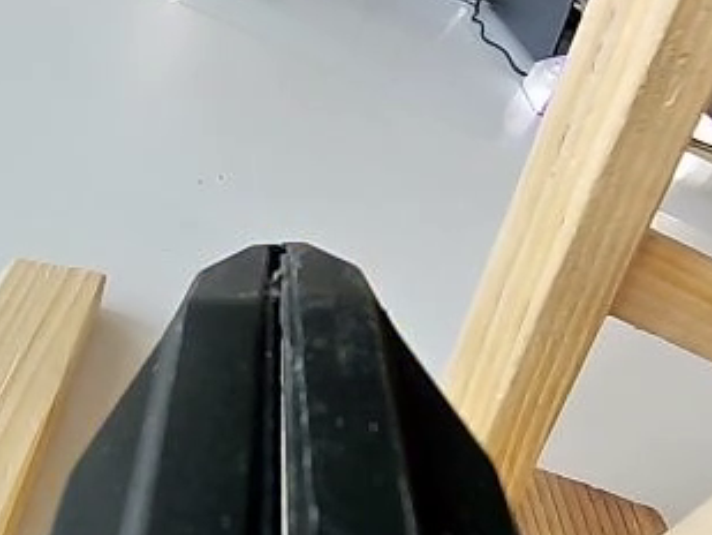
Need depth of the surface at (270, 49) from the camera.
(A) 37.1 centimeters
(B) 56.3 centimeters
B
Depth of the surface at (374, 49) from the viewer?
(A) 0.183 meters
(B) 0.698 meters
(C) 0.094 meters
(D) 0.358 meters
B
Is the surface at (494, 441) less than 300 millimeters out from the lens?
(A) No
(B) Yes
B
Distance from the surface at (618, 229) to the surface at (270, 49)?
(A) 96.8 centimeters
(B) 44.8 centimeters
B
